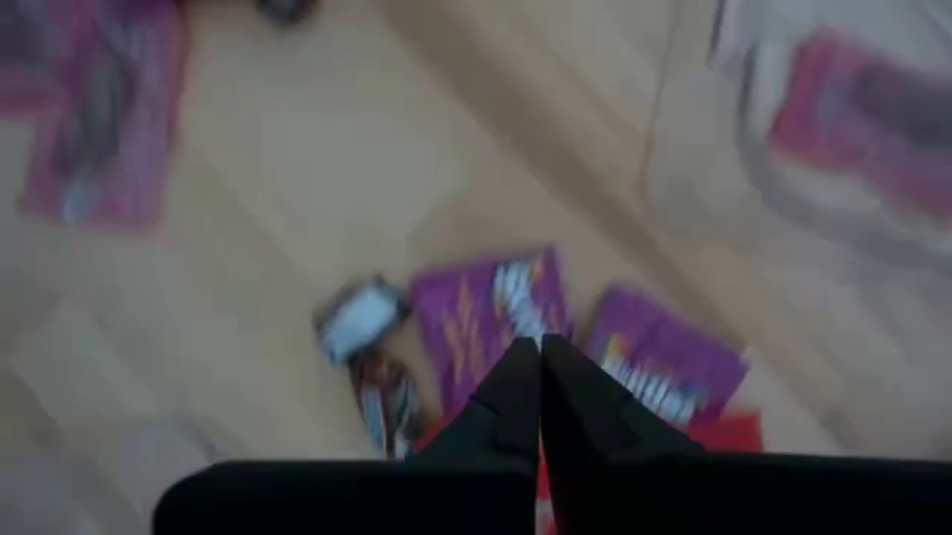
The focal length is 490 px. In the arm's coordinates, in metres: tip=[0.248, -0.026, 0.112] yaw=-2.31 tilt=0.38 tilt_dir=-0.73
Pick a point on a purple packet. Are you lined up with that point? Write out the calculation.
Purple packet: pixel (484, 303)
Where the gripper would land: (504, 315)
Offset right in the picture ≈ -0.010 m
Offset up in the picture ≈ 0.006 m
Picture right, in the arm's axes = (cos(yaw), sin(yaw)) = (cos(-2.31), sin(-2.31)) = (-0.674, -0.739)
Picture up, in the arm's axes = (-sin(yaw), cos(yaw)) = (0.739, -0.674)
Move = offset right * picture right + offset up * picture up = -0.010 * (-0.674, -0.739) + 0.006 * (0.739, -0.674) = (0.011, 0.003) m
New position = tip + move = (0.248, -0.026) + (0.011, 0.003) = (0.259, -0.023) m
Length of the move = sqrt(0.011^2 + 0.003^2) = 0.011 m
Lined up (within 0.02 m)? 0.011 < 0.02, so yes
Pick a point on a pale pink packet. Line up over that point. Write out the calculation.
Pale pink packet: pixel (104, 133)
Where the gripper would land: (504, 315)
Offset right in the picture ≈ -0.192 m
Offset up in the picture ≈ 0.087 m
Picture right, in the arm's axes = (cos(yaw), sin(yaw)) = (cos(-2.31), sin(-2.31)) = (-0.674, -0.739)
Picture up, in the arm's axes = (-sin(yaw), cos(yaw)) = (0.739, -0.674)
Move = offset right * picture right + offset up * picture up = -0.192 * (-0.674, -0.739) + 0.087 * (0.739, -0.674) = (0.194, 0.083) m
New position = tip + move = (0.248, -0.026) + (0.194, 0.083) = (0.442, 0.057) m
Length of the move = sqrt(0.194^2 + 0.083^2) = 0.211 m
Lined up to begin with (within 0.02 m)? 0.211 >= 0.02, so no
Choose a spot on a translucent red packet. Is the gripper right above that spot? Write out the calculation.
Translucent red packet: pixel (864, 116)
Where the gripper would land: (504, 315)
Offset right in the picture ≈ 0.179 m
Offset up in the picture ≈ 0.097 m
Picture right, in the arm's axes = (cos(yaw), sin(yaw)) = (cos(-2.31), sin(-2.31)) = (-0.674, -0.739)
Picture up, in the arm's axes = (-sin(yaw), cos(yaw)) = (0.739, -0.674)
Move = offset right * picture right + offset up * picture up = 0.179 * (-0.674, -0.739) + 0.097 * (0.739, -0.674) = (-0.049, -0.198) m
New position = tip + move = (0.248, -0.026) + (-0.049, -0.198) = (0.199, -0.224) m
Length of the move = sqrt((-0.049)^2 + (-0.198)^2) = 0.204 m
Lined up (within 0.02 m)? 0.204 >= 0.02, so no
